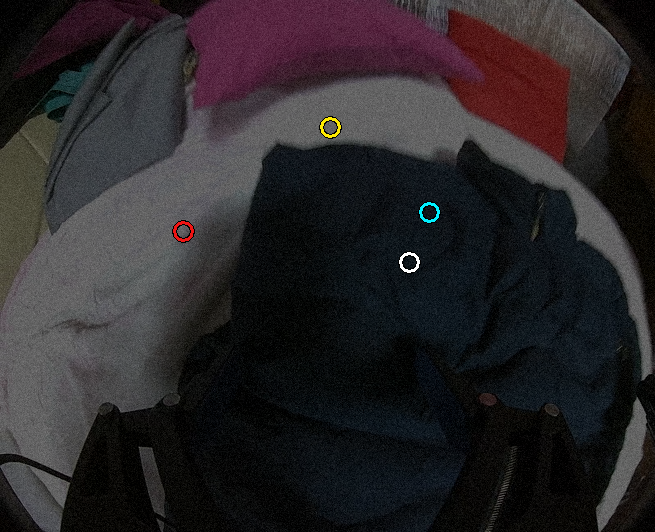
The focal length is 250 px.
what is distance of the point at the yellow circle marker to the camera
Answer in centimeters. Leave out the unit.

28.8

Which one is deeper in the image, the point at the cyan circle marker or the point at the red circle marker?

point at the red circle marker

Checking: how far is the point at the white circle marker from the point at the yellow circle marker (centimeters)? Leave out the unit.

24.8

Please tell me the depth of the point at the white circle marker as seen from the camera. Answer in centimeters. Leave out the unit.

13.6

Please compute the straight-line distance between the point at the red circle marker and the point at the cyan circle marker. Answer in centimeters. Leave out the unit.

19.9

